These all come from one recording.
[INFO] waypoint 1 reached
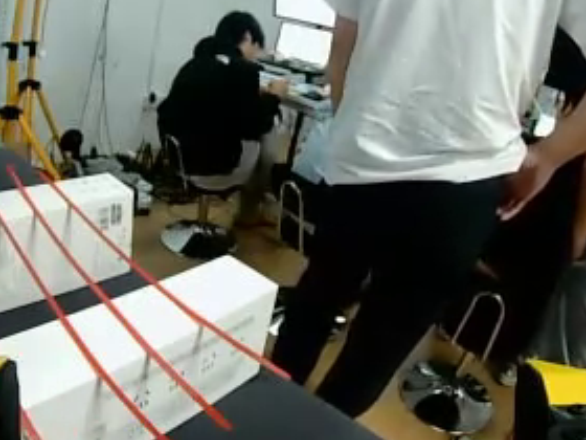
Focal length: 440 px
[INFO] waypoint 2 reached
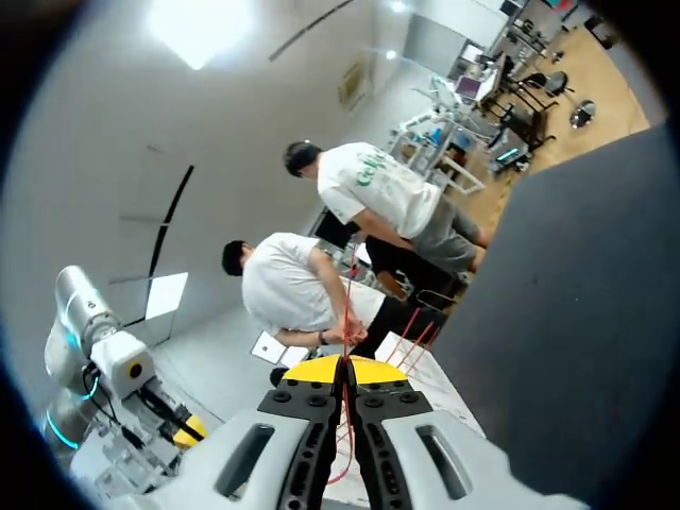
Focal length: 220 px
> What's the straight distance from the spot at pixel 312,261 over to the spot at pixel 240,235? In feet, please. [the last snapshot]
I'd say 8.7 feet.
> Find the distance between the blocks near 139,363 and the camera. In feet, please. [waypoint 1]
About 0.9 feet.
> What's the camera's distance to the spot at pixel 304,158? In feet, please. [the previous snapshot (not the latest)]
Close to 4.8 feet.
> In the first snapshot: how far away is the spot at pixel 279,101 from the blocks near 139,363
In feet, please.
Approximately 6.0 feet.
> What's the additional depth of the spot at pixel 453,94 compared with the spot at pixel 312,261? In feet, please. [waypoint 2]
3.4 feet.
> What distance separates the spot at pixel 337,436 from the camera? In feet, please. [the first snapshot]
Roughly 1.2 feet.
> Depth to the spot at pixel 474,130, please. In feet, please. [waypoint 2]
6.3 feet.
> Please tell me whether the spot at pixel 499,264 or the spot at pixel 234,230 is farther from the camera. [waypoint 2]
The spot at pixel 234,230 is further away.
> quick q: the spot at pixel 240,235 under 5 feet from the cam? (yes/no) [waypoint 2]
no
